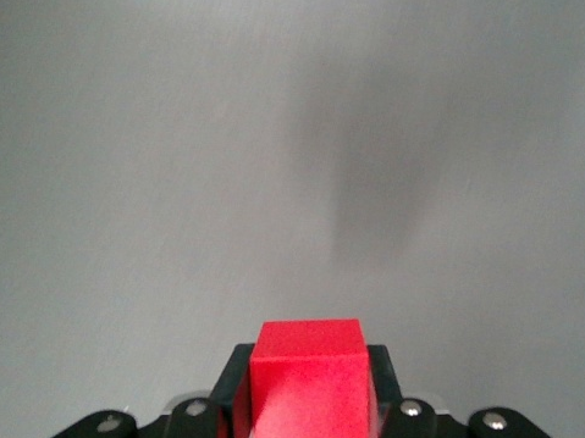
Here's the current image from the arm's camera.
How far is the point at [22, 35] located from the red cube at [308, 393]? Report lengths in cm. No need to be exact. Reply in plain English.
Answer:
It comes to 22 centimetres.
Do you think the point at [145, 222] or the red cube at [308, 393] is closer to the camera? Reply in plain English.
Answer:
Pretty sure it's the red cube at [308, 393].
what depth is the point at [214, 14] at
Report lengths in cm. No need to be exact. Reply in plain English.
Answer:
Roughly 24 centimetres.
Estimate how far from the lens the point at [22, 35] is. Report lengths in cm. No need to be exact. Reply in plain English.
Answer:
The camera is 24 centimetres from the point at [22, 35].
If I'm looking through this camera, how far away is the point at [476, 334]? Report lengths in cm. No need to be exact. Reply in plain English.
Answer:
Close to 25 centimetres.
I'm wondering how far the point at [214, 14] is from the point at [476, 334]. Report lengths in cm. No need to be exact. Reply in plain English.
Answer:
About 22 centimetres apart.
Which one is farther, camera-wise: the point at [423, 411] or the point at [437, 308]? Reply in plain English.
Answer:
The farther one is the point at [437, 308].
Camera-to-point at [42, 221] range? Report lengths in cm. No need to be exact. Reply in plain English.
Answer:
About 25 centimetres from the camera.
